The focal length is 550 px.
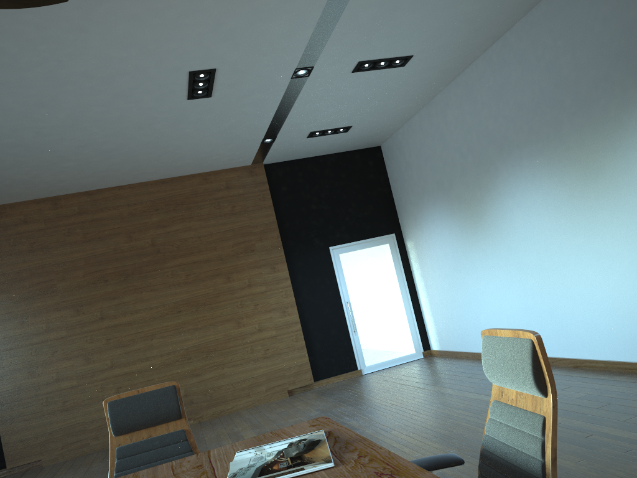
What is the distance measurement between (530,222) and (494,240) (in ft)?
2.56

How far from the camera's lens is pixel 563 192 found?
567 centimetres

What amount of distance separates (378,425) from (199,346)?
3.68m

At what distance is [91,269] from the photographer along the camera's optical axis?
805 cm

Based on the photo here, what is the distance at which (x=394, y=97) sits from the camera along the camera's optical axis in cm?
724

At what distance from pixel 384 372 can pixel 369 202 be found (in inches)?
112

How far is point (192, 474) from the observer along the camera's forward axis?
2.23 m

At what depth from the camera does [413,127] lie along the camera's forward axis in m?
8.34

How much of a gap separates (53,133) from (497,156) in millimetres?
4999

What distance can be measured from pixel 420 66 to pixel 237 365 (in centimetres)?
497

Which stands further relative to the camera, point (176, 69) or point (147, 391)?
point (176, 69)

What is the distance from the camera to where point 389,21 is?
16.7ft

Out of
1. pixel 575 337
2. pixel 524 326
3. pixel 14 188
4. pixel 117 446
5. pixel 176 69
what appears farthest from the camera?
pixel 14 188

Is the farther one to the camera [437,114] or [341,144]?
[341,144]

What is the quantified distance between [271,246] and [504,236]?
3.64m

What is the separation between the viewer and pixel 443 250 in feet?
27.1

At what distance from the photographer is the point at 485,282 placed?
737 centimetres

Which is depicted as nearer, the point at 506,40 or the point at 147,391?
the point at 147,391

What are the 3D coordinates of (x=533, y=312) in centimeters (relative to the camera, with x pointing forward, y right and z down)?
(654, 255, 57)

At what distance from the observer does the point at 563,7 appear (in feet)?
17.0

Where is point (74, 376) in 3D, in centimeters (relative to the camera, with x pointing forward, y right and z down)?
(782, -347, 159)

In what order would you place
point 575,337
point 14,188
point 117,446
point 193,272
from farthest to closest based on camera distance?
point 193,272, point 14,188, point 575,337, point 117,446

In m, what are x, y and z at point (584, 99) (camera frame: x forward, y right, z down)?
(5.16, 2.49, -1.55)
